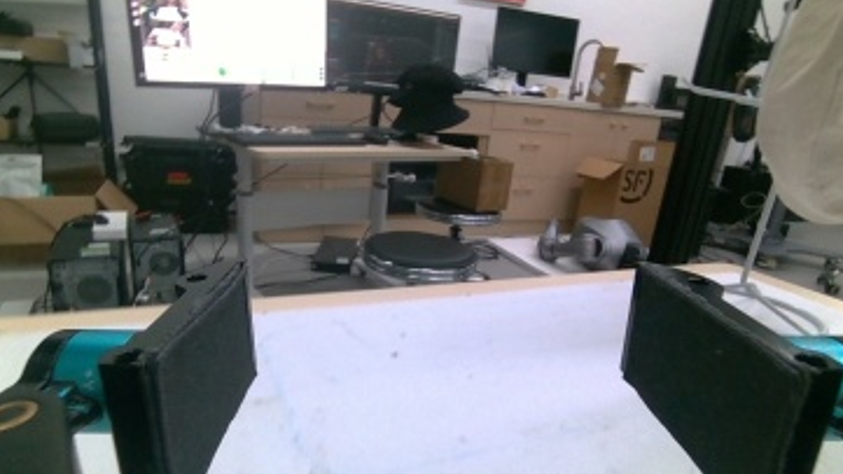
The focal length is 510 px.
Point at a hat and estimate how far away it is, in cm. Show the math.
Position in the image: (428, 85)
Edges: (395, 105), (462, 90)
Span in pixels = √((462 - 395)² + (105 - 90)²) = 69 px
Physical span ≈ 23.6 cm
Depth = focal length × physical span / span in pixels = 510 × 23.6 / 69 = 174.4 cm
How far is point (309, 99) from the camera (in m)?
2.525
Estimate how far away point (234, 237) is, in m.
2.688
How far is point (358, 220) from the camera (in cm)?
215.2
